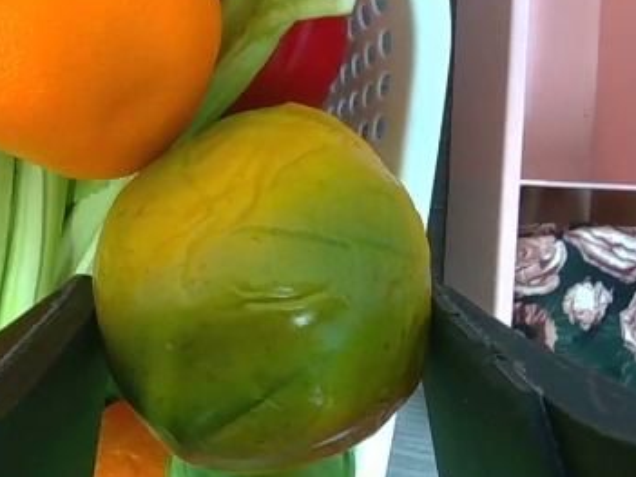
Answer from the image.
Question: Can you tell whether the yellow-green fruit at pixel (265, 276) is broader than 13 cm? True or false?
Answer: False

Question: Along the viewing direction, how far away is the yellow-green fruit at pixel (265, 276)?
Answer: 10.4 cm

